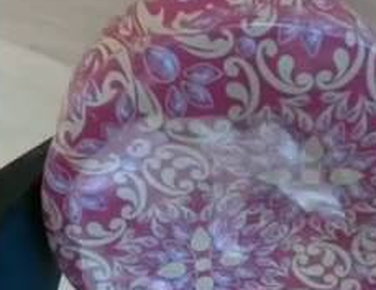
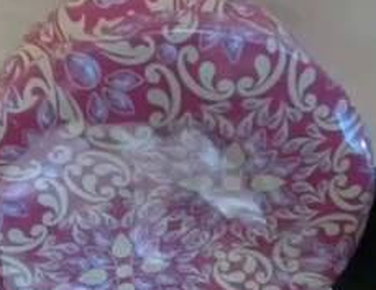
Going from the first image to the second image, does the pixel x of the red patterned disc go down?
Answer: yes
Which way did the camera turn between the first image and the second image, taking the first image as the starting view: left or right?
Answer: right
